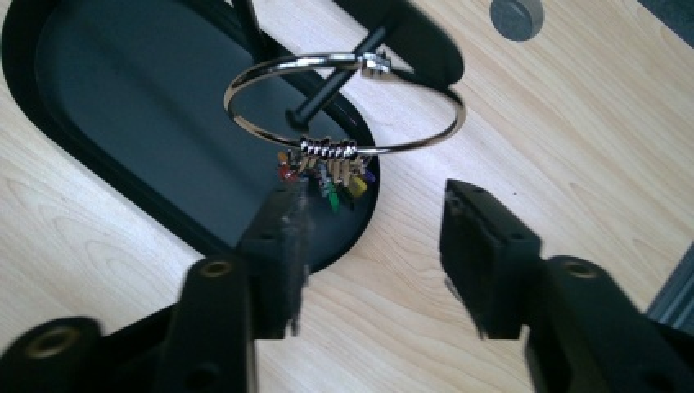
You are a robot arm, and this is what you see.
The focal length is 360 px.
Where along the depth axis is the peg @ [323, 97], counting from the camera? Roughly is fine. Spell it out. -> Four inches
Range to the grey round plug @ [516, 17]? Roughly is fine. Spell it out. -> Twelve inches
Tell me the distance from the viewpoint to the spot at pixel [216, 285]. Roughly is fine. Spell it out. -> Three inches
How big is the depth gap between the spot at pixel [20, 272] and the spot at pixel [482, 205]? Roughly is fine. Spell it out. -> Seven inches
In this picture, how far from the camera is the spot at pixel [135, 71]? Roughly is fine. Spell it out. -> Eleven inches
